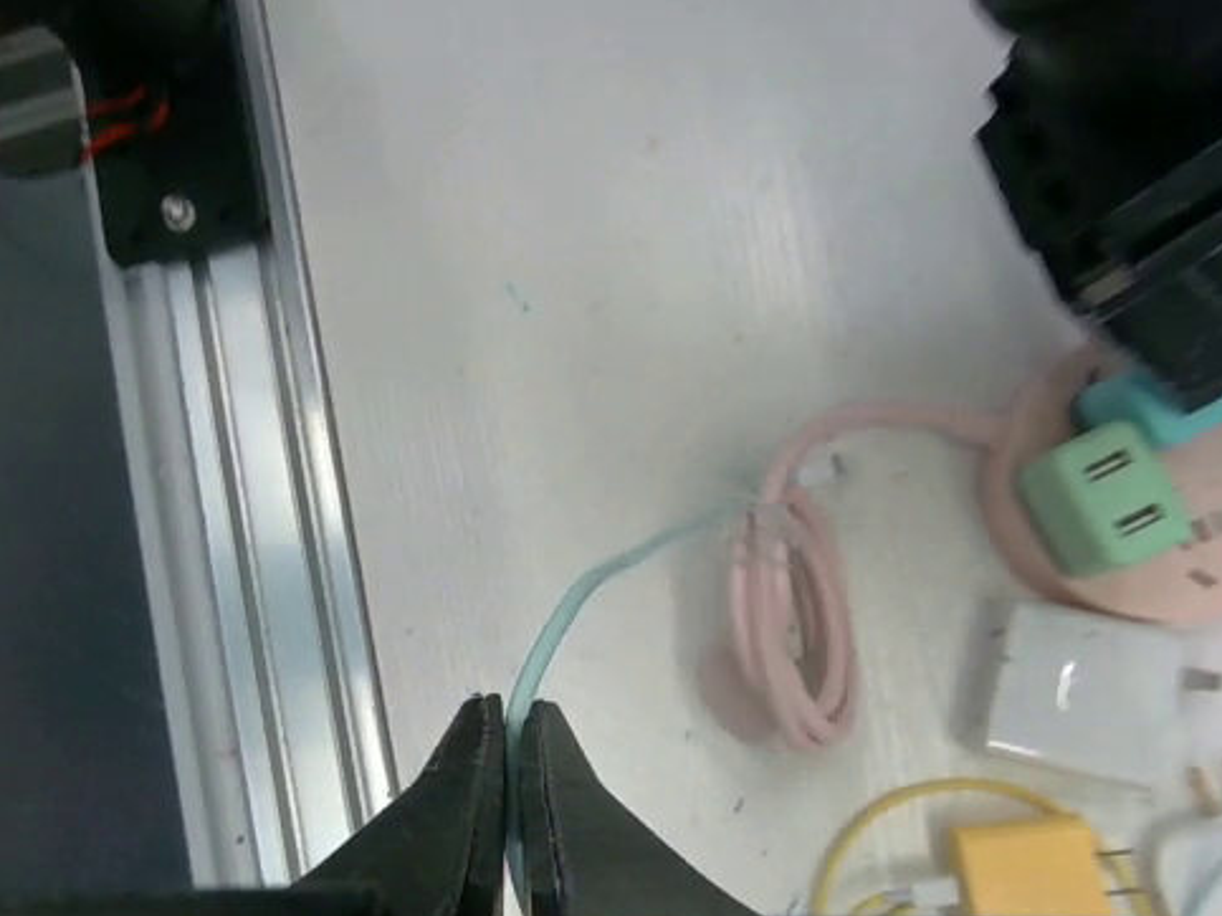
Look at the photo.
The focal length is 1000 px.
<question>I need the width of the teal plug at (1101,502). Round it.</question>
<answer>4 centimeters</answer>
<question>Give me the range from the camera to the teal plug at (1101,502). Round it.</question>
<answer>29 centimeters</answer>
